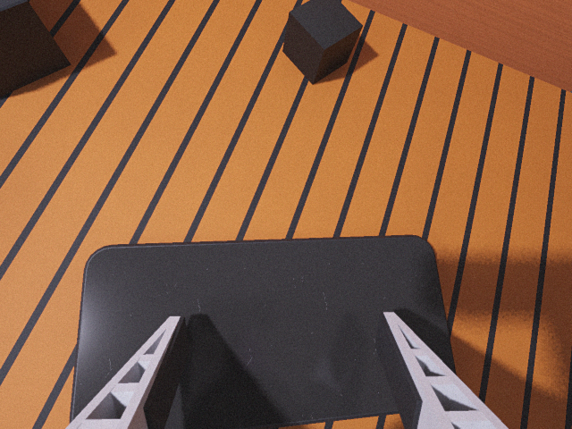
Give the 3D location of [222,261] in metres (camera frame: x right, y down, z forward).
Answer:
(-0.028, 0.021, 0.148)

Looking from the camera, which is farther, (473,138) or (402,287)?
(473,138)

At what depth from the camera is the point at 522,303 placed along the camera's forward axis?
17.1cm

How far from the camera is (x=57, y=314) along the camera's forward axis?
0.463 ft

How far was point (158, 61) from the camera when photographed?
0.180 meters

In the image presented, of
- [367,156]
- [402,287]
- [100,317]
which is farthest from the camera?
[367,156]

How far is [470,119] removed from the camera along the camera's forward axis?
198 mm

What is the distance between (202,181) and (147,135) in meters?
0.036

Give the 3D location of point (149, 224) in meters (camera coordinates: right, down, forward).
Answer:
(-0.063, 0.005, 0.156)

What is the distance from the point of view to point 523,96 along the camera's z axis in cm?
20.8

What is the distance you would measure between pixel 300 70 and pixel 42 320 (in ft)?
0.567

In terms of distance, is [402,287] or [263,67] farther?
[263,67]

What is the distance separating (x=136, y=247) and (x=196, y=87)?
0.294 feet

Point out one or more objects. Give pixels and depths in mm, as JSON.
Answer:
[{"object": "block", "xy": [320, 37], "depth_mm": 165}, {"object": "phone", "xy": [261, 323], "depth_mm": 143}]

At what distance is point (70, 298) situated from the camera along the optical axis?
143mm

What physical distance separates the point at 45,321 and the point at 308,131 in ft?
0.486

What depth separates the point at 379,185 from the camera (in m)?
0.178

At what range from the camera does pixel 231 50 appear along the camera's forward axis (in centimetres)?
18.8
